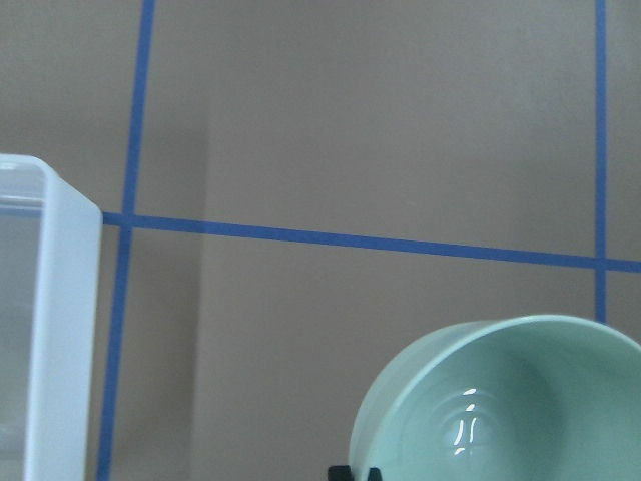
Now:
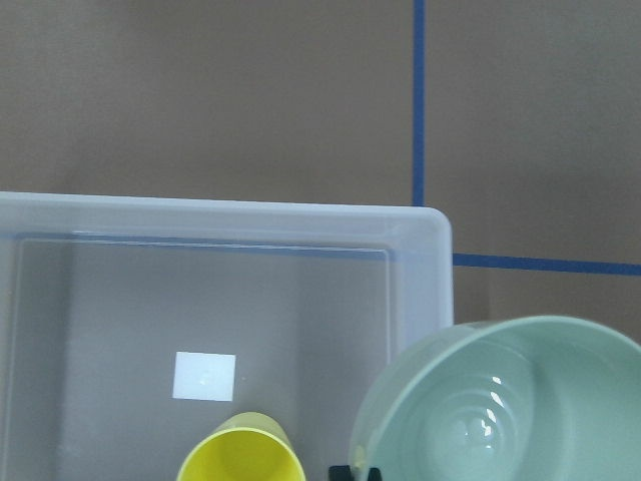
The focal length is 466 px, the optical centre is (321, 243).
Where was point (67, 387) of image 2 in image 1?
out of view
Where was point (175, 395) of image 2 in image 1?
out of view
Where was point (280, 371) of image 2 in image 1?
out of view
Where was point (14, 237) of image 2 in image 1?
out of view
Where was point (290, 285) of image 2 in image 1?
out of view
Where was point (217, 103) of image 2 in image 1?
out of view
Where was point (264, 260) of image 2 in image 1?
out of view
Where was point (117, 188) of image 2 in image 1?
out of view
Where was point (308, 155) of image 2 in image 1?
out of view
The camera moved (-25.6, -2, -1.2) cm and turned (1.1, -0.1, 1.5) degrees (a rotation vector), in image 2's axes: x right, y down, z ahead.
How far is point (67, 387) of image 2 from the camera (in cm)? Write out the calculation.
In image 1: out of view, so can't triangulate
Estimated depth ≈ 34.9 cm
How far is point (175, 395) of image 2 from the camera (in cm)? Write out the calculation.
In image 1: out of view, so can't triangulate
Estimated depth ≈ 35.5 cm
